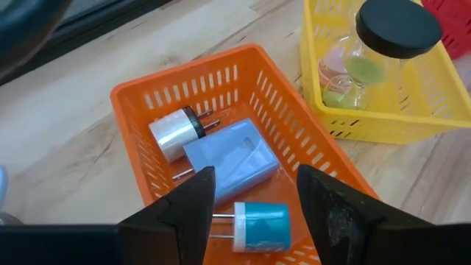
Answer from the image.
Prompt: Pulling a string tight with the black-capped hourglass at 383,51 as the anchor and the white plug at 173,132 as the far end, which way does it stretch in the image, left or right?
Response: left

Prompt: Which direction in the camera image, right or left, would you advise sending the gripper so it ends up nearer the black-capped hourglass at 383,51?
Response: right

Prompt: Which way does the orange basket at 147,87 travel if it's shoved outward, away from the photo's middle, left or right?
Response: left

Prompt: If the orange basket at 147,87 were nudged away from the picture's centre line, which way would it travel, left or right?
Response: left

